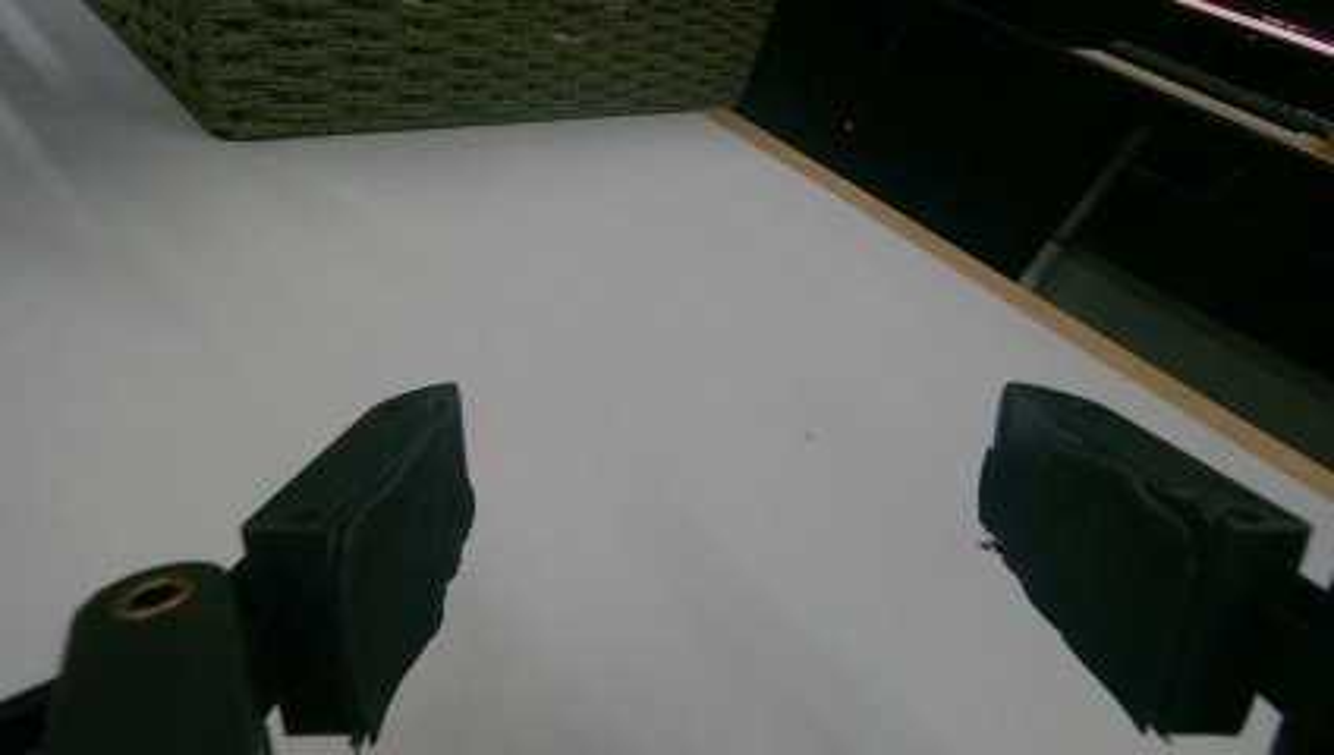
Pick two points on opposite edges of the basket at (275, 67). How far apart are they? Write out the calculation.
Real span ≈ 36.0 cm
Edges: (152, 69), (747, 69)
Span in the image = 747 - 152 = 595 px
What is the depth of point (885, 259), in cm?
40.4
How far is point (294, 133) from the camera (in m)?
0.305
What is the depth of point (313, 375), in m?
0.206
